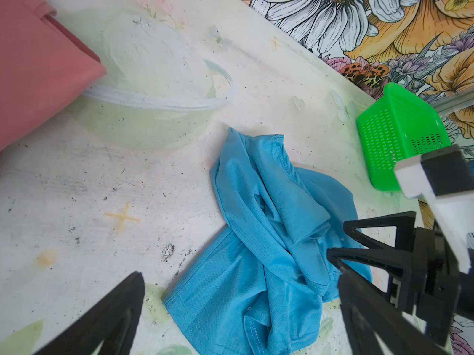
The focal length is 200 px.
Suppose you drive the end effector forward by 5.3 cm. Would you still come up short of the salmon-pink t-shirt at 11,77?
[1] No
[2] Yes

2

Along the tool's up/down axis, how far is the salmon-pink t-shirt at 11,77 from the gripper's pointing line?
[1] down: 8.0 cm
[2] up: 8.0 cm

2

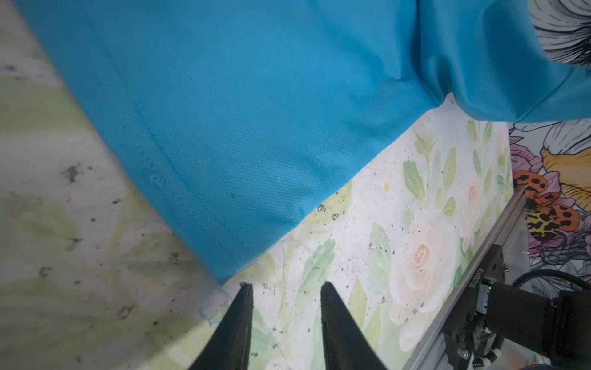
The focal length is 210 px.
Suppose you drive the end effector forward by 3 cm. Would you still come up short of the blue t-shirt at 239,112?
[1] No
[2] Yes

2

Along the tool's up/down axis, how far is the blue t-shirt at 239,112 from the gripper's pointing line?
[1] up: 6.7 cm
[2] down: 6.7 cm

1

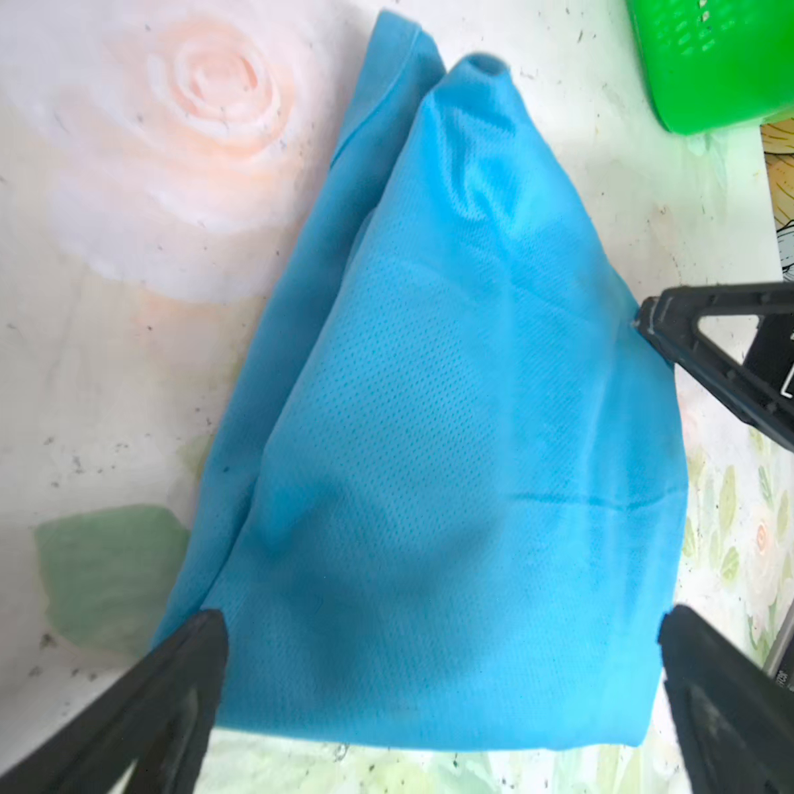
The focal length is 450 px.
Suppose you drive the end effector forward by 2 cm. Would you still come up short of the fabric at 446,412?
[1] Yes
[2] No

1

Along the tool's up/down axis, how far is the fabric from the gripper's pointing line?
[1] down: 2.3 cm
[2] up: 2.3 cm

2

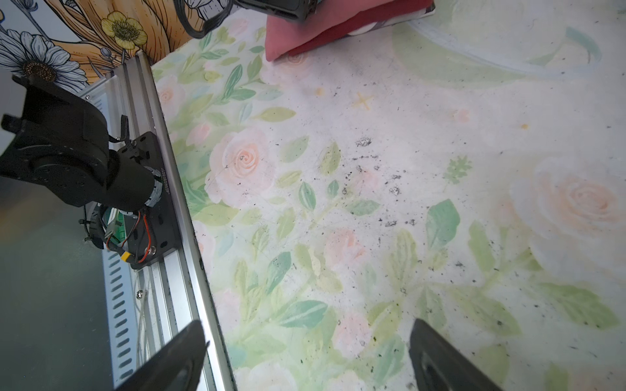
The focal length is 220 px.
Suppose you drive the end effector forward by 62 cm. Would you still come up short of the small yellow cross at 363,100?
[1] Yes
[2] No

2

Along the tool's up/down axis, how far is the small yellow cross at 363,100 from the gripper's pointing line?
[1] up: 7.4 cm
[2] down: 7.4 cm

1

